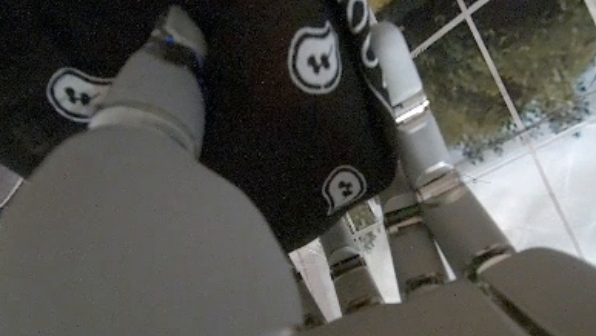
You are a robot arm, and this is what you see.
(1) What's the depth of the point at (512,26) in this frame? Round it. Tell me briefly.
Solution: The camera is 31 centimeters from the point at (512,26).
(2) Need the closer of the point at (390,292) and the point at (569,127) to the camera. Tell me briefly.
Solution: That's the point at (569,127).
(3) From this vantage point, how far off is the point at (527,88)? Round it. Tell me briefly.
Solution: It's roughly 30 centimeters from the lens.
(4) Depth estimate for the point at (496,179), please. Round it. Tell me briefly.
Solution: About 31 centimeters.
